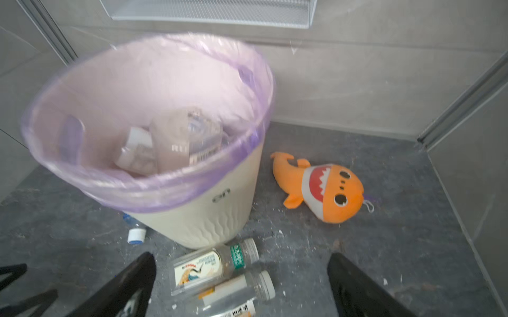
Query: In a frame centered on the orange plush shark at [321, 189] with image x pointing right, is the x coordinate of the bird label at [212, 266] positive or negative?
Result: negative
Query: If you pan a magnifier downward starting at the photo's top edge, which of the bird label at [212, 266] or the orange plush shark at [321, 189] does it pass over first?
Result: the orange plush shark
Query: If the orange plush shark at [321, 189] is to end up where the bird label at [212, 266] is now, must it go left or right in the camera view?
Result: left
